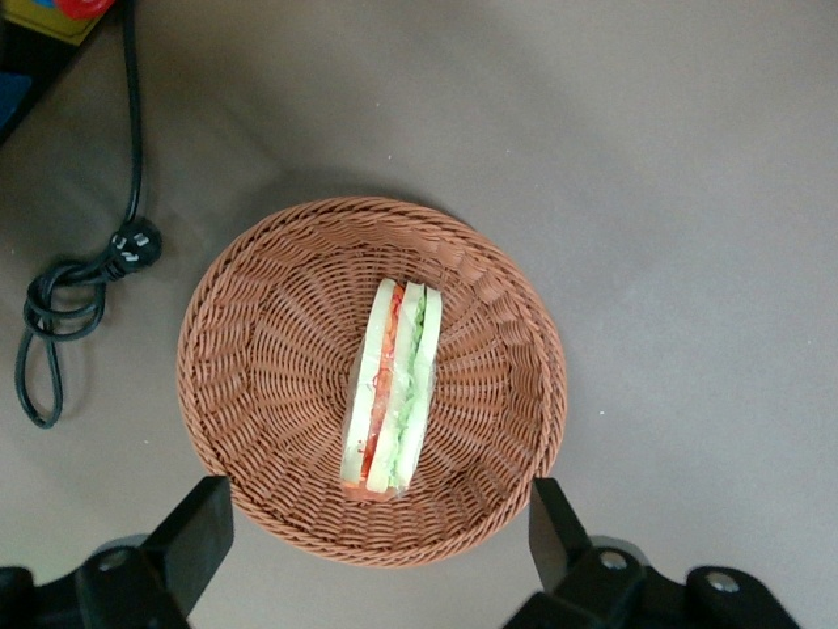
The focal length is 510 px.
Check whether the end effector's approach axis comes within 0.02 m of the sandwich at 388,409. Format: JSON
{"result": false}
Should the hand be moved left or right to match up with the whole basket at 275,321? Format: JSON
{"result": "left"}
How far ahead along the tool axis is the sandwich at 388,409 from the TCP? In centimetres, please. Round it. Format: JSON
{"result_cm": 16}
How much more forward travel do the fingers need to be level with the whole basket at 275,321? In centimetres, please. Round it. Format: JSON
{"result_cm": 26}
